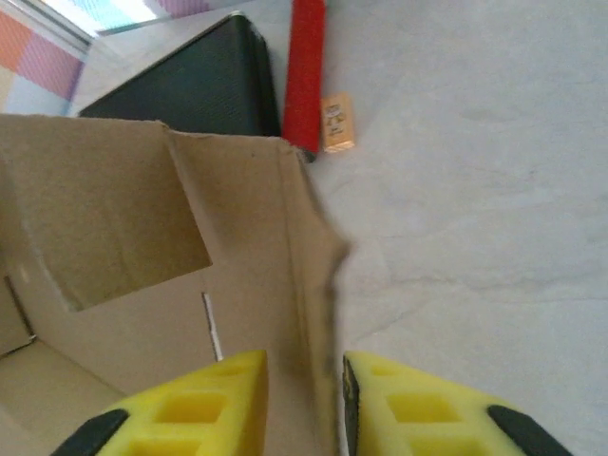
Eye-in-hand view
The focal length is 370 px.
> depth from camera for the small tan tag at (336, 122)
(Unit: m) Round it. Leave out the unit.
0.39
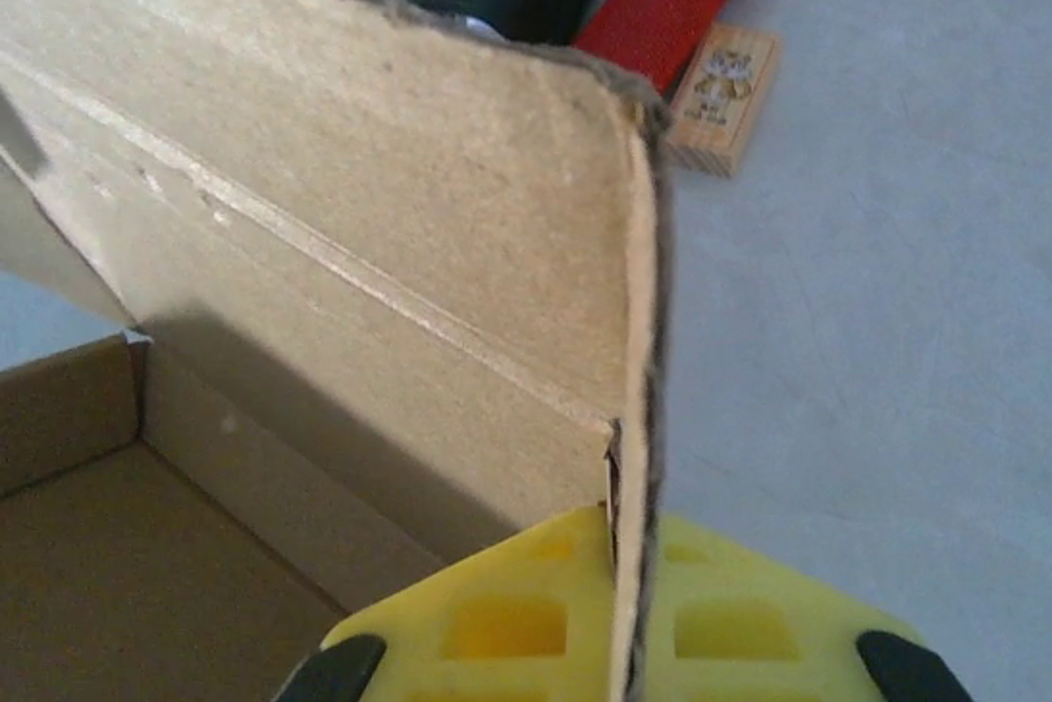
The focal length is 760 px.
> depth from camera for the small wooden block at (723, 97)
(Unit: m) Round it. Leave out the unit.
0.28
